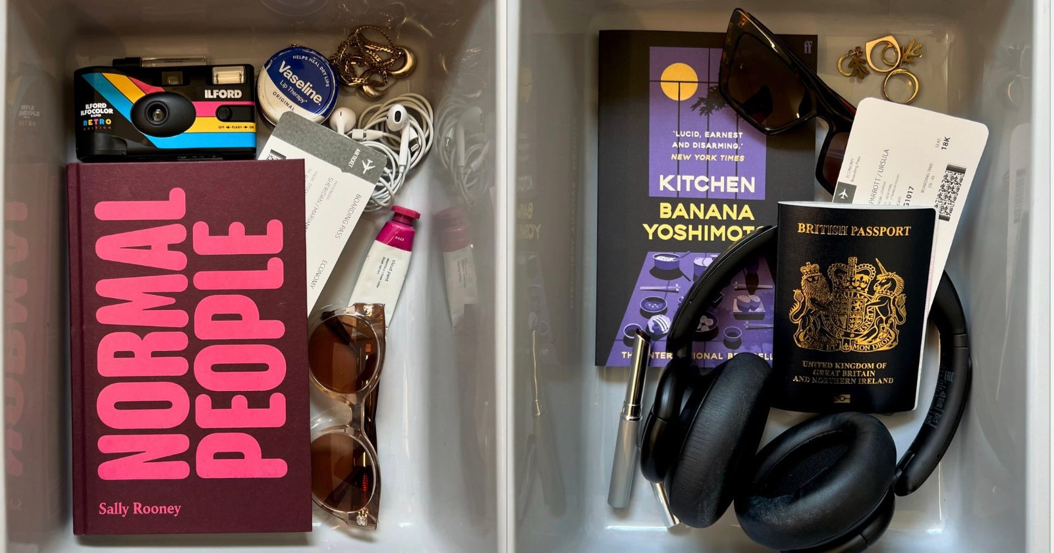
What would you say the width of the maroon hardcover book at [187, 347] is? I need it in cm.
13.8 cm
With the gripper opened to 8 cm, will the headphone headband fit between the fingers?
no
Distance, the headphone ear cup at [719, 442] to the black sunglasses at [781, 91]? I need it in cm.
22.2 cm
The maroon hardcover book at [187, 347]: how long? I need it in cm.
22.0 cm
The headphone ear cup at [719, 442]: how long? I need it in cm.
9.9 cm
